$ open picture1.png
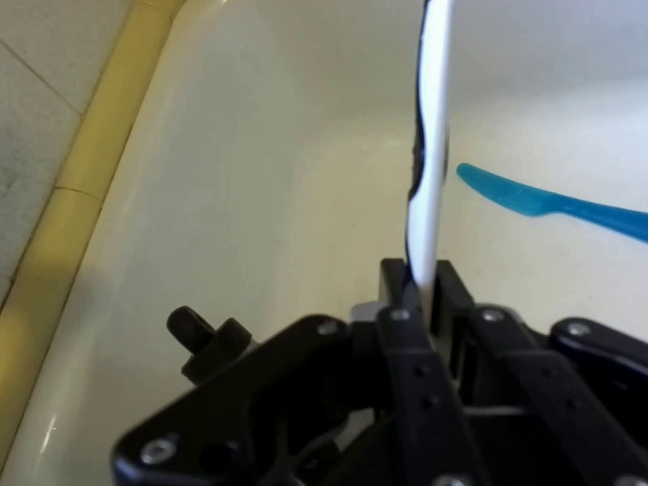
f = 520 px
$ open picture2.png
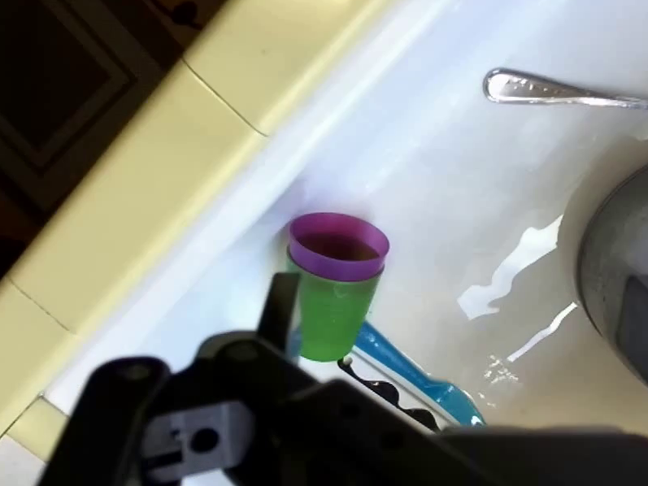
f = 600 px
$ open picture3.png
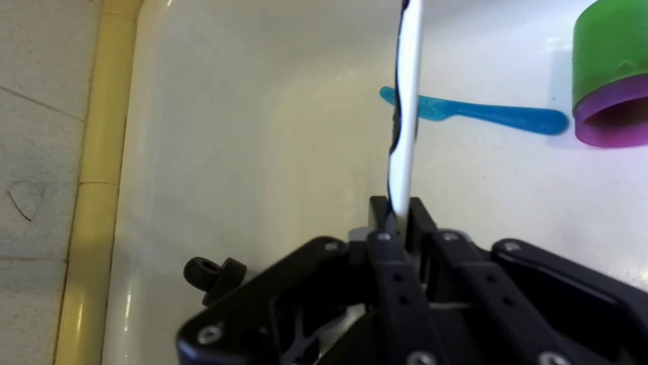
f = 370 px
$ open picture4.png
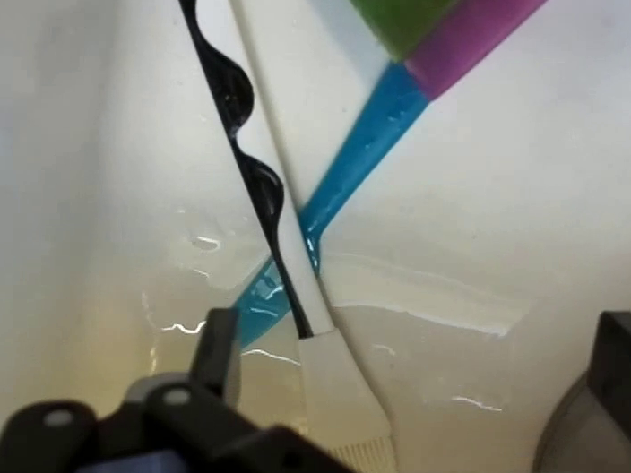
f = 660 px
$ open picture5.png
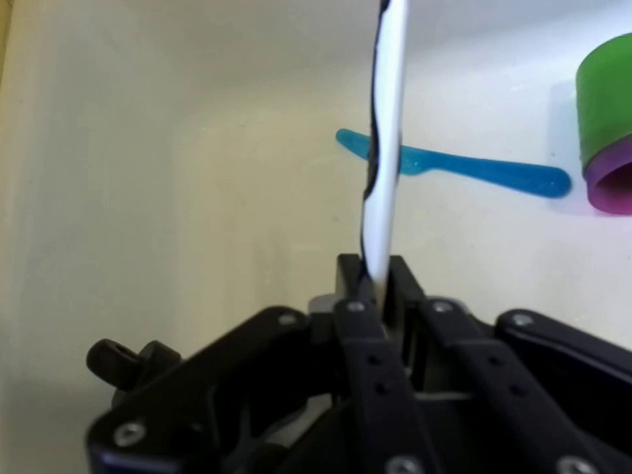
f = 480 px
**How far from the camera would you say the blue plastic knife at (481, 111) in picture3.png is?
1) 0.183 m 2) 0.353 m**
2)

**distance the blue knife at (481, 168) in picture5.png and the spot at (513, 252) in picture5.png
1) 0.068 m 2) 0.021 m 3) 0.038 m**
1)

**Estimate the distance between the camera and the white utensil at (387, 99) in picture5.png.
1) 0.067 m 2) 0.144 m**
2)

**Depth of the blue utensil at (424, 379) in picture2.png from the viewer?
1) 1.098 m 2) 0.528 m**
2)

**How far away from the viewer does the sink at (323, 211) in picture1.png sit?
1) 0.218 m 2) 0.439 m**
2)

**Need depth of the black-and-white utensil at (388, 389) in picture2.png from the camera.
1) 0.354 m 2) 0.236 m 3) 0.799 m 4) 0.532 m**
4)

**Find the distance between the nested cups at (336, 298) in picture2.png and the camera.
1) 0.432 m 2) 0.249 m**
1)

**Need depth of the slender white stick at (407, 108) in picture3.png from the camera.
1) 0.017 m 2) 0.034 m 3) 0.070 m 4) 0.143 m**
4)

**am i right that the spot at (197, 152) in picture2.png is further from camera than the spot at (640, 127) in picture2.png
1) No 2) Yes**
1)

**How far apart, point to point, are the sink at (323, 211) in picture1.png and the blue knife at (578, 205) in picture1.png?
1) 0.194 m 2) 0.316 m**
1)

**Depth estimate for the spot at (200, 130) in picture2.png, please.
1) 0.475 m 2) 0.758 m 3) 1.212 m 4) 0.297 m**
4)

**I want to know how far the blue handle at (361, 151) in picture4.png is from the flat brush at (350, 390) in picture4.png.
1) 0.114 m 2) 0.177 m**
1)

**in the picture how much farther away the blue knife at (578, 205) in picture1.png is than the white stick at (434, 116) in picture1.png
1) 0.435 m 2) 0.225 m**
2)

